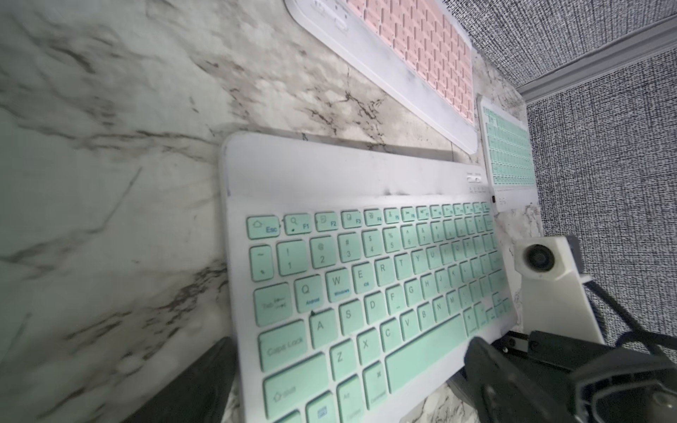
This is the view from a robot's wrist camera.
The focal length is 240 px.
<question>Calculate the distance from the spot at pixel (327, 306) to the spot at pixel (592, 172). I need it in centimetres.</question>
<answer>66.1 cm</answer>
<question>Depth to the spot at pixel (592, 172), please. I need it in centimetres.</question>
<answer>49.3 cm</answer>
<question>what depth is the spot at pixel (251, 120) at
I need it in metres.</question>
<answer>0.109 m</answer>
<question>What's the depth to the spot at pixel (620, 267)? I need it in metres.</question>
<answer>0.470 m</answer>
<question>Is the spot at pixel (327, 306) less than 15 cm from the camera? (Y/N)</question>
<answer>Y</answer>
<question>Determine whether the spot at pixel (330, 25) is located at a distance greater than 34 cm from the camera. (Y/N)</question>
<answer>N</answer>
